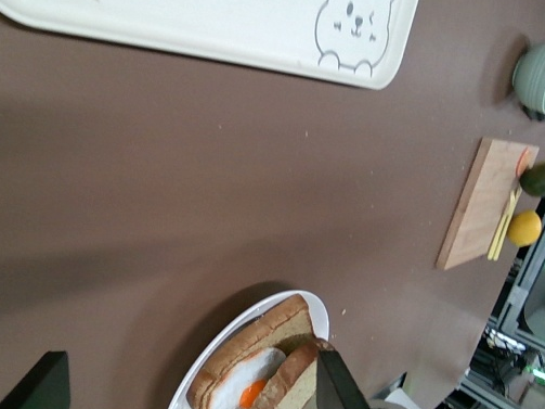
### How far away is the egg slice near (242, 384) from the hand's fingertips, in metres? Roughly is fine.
approximately 0.24 metres

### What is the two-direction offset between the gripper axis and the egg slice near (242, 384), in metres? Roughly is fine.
right 0.03 metres / down 0.12 metres

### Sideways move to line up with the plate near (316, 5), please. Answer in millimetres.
right 86 millimetres

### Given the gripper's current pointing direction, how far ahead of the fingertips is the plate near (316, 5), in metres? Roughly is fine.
approximately 0.18 metres

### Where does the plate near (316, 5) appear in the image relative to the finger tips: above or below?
above

